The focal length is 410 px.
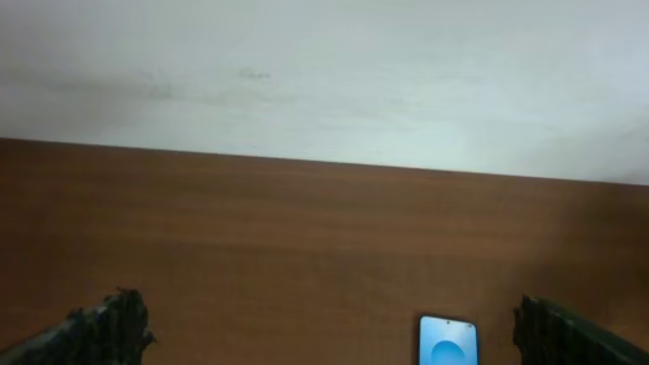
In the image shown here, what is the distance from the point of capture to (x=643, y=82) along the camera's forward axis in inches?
19.23

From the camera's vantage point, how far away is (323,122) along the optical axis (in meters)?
0.578

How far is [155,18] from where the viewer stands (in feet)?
1.441

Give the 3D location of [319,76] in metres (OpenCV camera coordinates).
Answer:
(-0.006, -0.133, 0.504)

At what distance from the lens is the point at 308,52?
47.2 centimetres

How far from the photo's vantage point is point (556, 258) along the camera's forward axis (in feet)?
1.949

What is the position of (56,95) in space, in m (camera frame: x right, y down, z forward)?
(-0.359, -0.117, 0.548)

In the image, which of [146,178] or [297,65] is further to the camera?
[146,178]

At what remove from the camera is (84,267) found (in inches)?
21.00

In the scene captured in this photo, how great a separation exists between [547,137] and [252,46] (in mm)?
442

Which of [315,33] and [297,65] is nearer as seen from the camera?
[315,33]

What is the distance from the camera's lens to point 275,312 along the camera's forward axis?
1.710 feet

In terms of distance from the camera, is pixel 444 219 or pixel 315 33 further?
pixel 444 219

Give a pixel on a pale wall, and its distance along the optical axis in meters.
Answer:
(338, 59), 0.478 meters

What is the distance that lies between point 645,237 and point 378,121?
0.478 metres

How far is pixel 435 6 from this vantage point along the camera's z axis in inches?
16.30

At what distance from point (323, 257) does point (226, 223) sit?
0.480 ft

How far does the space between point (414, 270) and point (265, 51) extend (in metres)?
0.351
